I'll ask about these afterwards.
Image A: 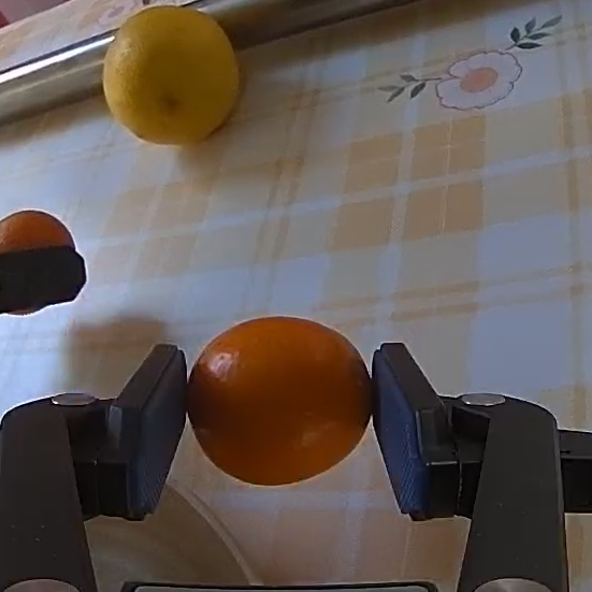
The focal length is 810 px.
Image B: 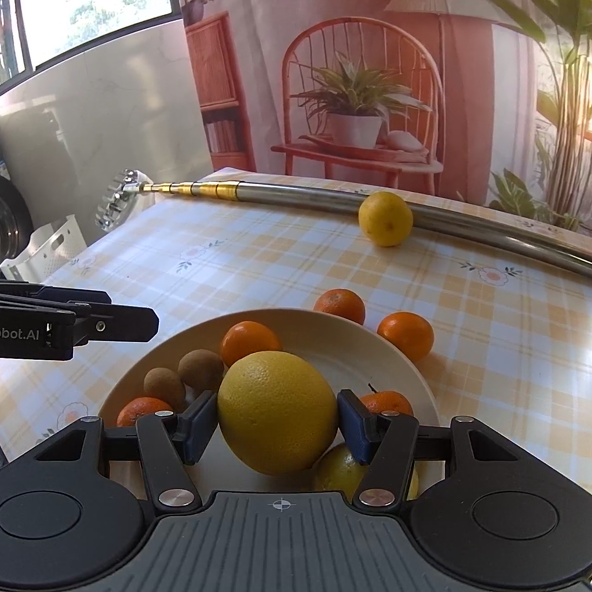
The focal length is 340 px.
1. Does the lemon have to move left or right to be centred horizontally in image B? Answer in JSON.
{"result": "left"}
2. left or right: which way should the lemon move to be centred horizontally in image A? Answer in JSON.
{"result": "right"}
